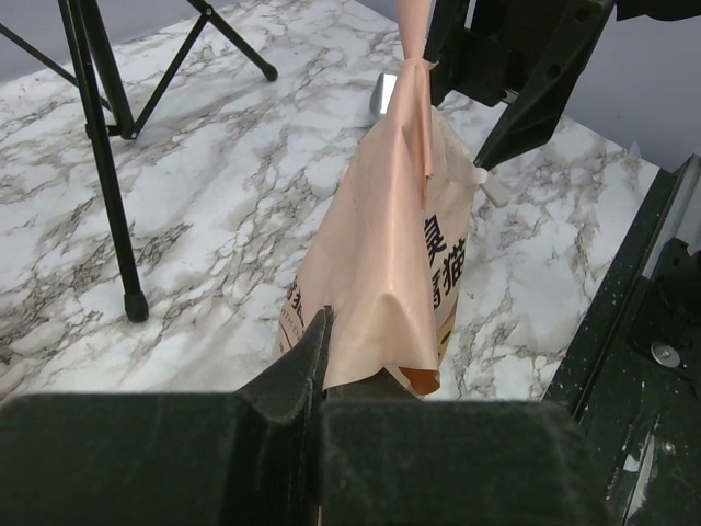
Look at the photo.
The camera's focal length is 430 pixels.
How far does the camera sit from the surface at (310, 129)?
Roughly 22.1 inches

Depth estimate for the surface at (517, 82), please.
Roughly 12.9 inches

Find out if the surface at (134, 250) is farther than 8 inches from the camera
Yes

what depth is the surface at (632, 45) at
Roughly 24.3 inches

